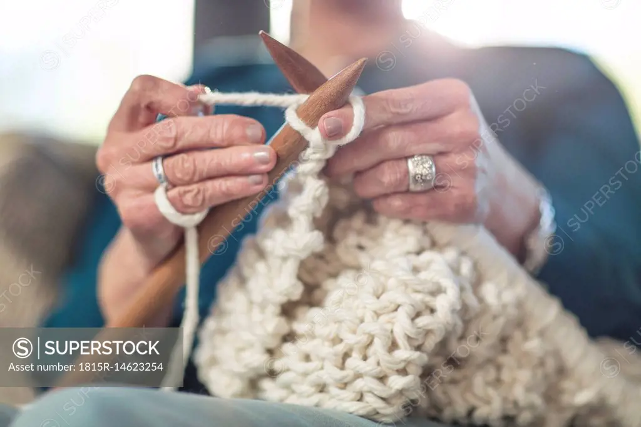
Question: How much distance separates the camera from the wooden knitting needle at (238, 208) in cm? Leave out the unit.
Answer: 42.4

